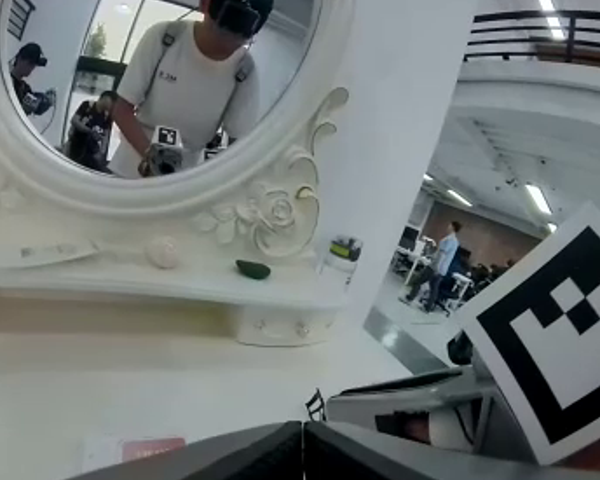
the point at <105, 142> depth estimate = 31.4 centimeters
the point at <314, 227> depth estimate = 48.0 centimeters
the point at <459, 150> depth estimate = 364.6 centimeters
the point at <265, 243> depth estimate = 45.0 centimeters
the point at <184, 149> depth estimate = 36.6 centimeters
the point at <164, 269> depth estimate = 32.1 centimeters
